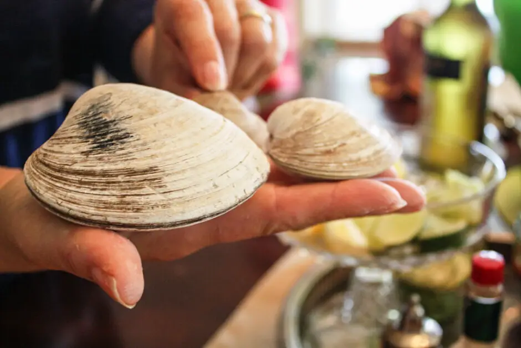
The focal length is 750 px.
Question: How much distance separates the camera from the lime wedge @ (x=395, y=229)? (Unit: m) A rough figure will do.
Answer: 0.56 meters

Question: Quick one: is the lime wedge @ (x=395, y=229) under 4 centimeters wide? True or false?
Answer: True

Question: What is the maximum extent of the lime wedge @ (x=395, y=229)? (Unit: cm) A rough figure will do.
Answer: 5 centimeters

